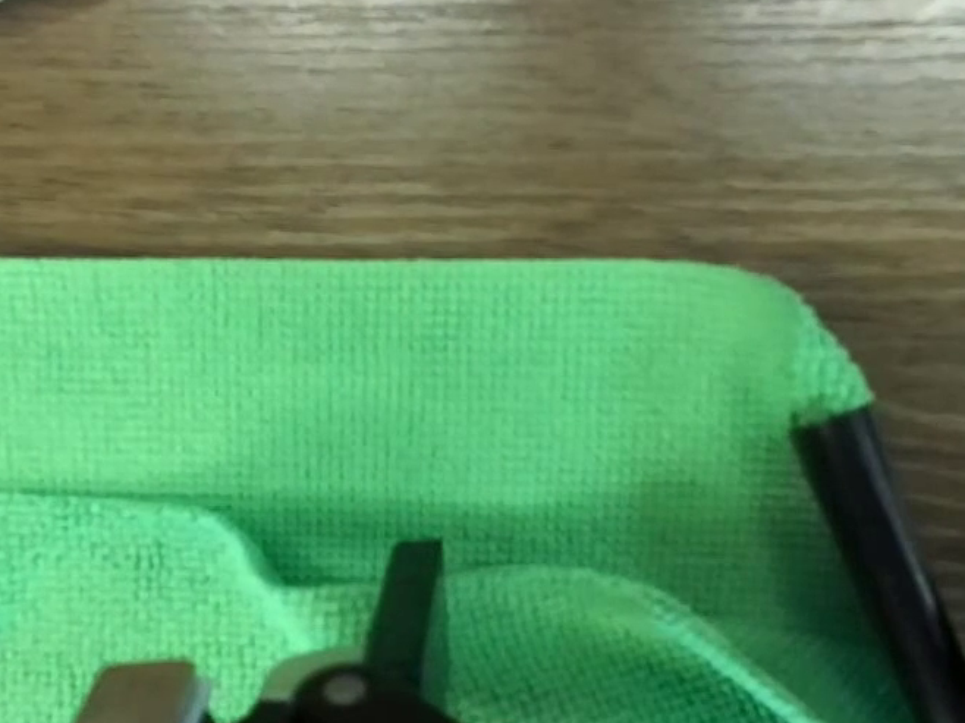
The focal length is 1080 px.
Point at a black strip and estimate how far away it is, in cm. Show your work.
Position in the image: (896, 577)
Edges: (861, 599), (928, 574)
Span in the image = √((928 - 861)² + (599 - 574)²) = 72 px
Actual span ≈ 1.1 cm
Depth = focal length × actual span / span in the image = 1080 × 1.1 / 72 = 16.5 cm
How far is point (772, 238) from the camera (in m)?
0.174
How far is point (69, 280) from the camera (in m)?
0.180
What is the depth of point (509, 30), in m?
0.172
